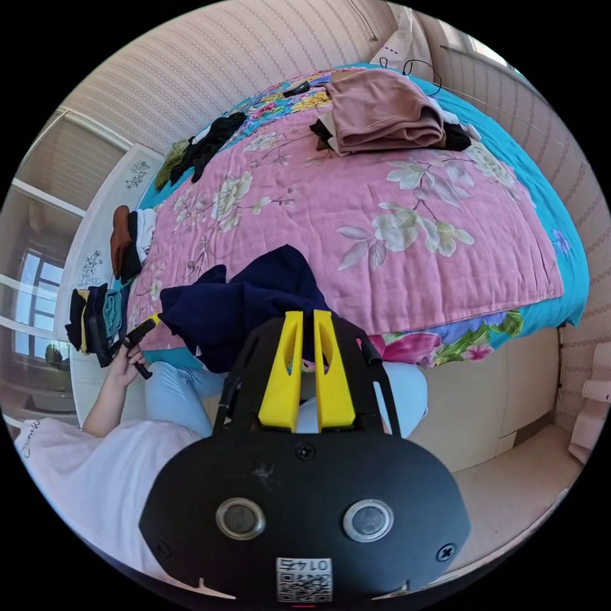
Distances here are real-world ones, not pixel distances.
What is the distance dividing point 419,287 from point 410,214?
0.114 meters

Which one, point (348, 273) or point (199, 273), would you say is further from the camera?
point (199, 273)

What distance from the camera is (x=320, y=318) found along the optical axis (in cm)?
11.0

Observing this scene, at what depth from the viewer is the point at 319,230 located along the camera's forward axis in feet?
0.860

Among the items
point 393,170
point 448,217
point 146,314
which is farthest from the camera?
point 146,314

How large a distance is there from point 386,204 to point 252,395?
0.968 ft

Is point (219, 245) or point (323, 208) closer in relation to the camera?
point (323, 208)

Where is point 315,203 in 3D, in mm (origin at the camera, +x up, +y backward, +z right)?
(186, -272, 14)

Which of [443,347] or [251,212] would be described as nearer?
[443,347]

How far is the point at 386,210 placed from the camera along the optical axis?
22.8cm

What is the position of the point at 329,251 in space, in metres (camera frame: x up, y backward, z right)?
(0.090, -0.250, 0.032)

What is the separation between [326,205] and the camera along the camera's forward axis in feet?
0.868

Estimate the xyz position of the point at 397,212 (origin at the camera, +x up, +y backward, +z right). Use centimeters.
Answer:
(15.0, -22.2, 13.5)

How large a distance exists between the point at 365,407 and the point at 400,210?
0.274 metres

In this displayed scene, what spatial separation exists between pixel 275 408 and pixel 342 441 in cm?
2.8

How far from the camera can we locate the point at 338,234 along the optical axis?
0.821ft

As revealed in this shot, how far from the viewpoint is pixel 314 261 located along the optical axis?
0.254m

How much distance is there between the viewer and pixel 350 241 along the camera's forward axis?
0.794ft

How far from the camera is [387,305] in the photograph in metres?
0.216

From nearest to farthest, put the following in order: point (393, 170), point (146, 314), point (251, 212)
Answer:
point (393, 170), point (251, 212), point (146, 314)

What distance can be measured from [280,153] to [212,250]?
11.72 inches

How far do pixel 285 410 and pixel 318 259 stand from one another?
0.224 metres

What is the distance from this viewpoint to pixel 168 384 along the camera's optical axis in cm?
41.1
